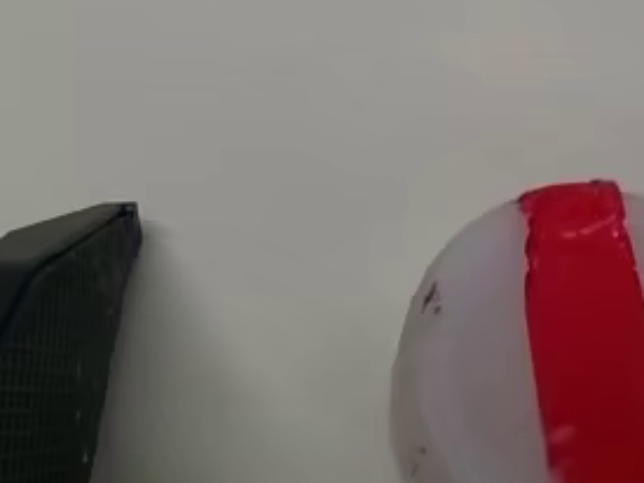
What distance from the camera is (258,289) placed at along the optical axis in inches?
4.02

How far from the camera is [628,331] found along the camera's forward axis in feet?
0.269

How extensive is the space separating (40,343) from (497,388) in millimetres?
38

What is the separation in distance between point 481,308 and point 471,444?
12 millimetres

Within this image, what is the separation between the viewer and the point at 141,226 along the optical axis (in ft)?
0.349

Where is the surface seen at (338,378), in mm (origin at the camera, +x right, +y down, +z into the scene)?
(2, 14, 97)

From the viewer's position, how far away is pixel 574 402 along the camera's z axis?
8.0cm

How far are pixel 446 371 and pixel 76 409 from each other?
32 mm

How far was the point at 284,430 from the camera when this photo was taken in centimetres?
9.5

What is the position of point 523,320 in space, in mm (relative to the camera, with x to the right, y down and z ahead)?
(18, 7, 84)

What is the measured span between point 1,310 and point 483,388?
0.041 metres

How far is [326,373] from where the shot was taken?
0.097 meters

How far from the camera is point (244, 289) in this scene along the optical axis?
102mm

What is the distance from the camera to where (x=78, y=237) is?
0.082m

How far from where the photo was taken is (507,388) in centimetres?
8.2

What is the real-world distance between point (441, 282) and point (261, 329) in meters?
0.021

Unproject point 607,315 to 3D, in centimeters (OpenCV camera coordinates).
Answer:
(2.6, 0.7, 8.3)
